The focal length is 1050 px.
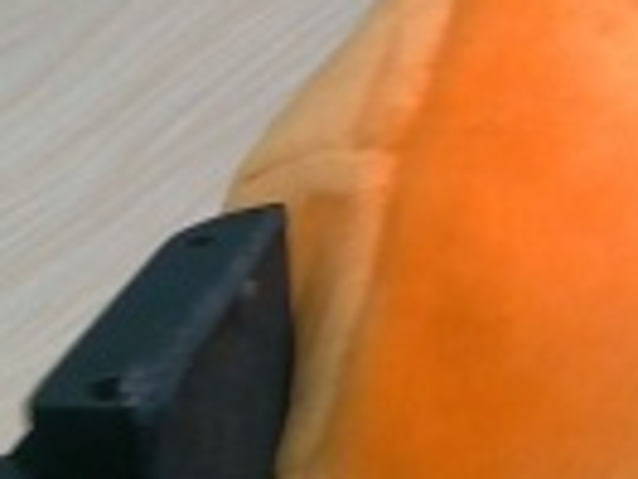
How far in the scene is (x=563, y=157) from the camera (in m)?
0.089

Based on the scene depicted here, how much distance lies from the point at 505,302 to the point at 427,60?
2.6cm

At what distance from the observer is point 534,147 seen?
3.54 inches

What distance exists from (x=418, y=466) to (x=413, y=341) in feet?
0.034

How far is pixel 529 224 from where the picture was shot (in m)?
0.088

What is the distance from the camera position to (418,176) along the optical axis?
93mm

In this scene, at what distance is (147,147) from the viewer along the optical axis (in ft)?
1.046

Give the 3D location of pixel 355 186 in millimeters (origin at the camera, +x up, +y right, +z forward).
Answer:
(5, 4, 97)

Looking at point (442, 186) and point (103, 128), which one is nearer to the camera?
point (442, 186)

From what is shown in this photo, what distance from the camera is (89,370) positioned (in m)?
0.074

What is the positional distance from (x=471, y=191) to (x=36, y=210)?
0.733ft

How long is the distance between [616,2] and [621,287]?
0.092 feet

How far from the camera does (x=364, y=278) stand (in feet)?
0.306

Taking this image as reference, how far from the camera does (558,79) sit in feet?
0.301

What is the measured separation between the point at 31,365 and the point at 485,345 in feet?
0.595

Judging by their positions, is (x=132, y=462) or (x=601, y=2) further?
(x=601, y=2)

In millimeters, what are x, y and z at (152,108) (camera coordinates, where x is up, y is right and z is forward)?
(40, -49, 337)

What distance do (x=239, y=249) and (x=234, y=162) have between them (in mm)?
223

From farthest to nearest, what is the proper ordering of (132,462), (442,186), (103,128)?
(103,128), (442,186), (132,462)

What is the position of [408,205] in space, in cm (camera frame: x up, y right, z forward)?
(0.3, 0.8, 9.3)

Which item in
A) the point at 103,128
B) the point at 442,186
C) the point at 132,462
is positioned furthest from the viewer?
the point at 103,128

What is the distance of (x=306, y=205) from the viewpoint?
3.95 inches

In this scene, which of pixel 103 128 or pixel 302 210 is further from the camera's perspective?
pixel 103 128
